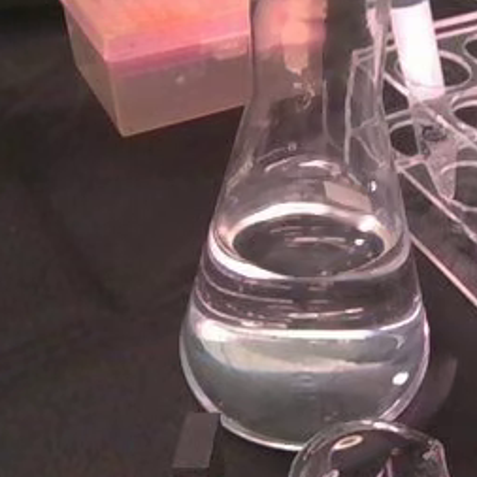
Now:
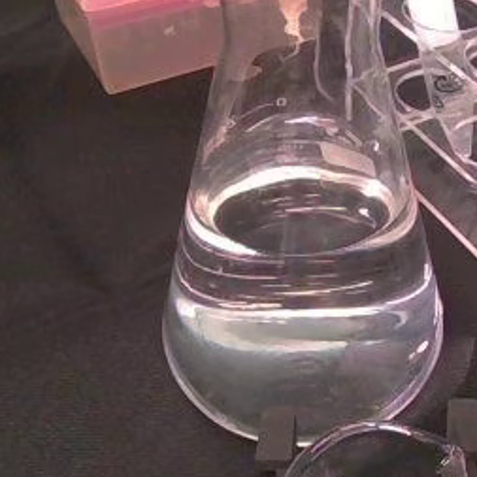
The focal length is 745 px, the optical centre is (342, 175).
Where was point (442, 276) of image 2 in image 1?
[428, 303]
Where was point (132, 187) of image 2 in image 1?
[147, 221]
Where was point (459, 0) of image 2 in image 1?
[444, 60]
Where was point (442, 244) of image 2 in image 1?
[427, 274]
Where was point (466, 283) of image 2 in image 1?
[449, 310]
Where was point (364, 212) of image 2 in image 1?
[360, 243]
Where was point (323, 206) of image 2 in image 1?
[327, 237]
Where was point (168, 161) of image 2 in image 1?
[179, 198]
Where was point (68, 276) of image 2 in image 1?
[90, 300]
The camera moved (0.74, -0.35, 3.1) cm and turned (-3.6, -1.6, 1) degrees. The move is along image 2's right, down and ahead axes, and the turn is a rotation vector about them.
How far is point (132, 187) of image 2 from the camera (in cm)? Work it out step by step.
In image 1: (147, 221)
Lens distortion: small
Without the rotation = (147, 221) rotated by (3.6, 1.6, -1) degrees = (170, 177)
Shift in x = 170 − 132 = 38 px
Pixels from centre = 170 − 342 = -172 px
Depth = (focal length × move right − pixels from centre × move ahead) ÷ shift = (745 × 0.74 − (-172) × 3.1) ÷ 38 = (551.3 − (-533.2)) ÷ 38 = 1084.5 ÷ 38 = 28.5 cm
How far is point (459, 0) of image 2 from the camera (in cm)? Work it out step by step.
In image 1: (444, 60)
Lens distortion: small
Without the rotation = (444, 60) rotated by (3.6, 1.6, -1) degrees = (464, 9)
Shift in y = 9 − 0 = 9 px, too small to triangulate
Depth by eye ≈ 27.3 cm
